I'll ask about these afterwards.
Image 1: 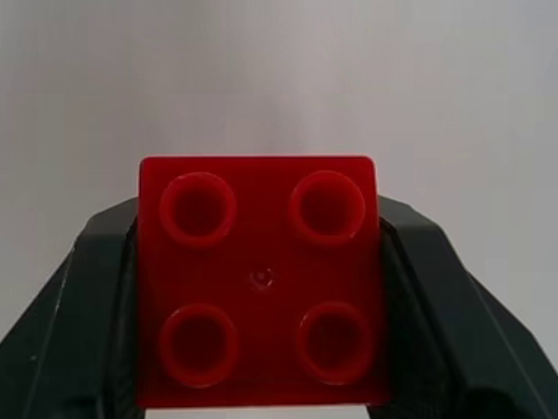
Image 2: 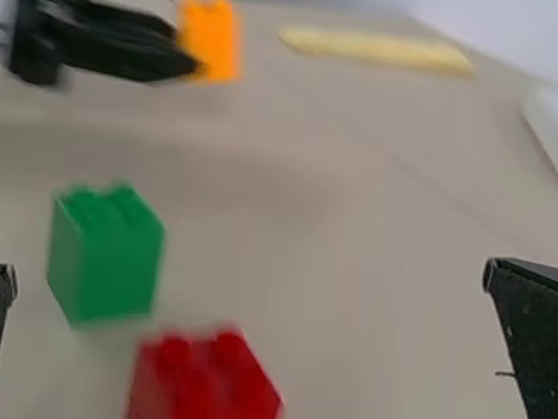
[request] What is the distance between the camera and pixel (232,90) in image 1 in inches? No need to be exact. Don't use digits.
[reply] six inches
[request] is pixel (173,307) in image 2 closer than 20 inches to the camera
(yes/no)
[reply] yes
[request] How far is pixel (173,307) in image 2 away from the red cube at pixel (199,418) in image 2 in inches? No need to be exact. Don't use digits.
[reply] four inches
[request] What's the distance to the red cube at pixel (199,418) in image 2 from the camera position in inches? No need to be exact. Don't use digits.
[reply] seven inches
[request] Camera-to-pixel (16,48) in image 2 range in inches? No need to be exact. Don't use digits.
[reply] fourteen inches
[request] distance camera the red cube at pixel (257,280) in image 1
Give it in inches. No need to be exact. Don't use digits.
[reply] three inches
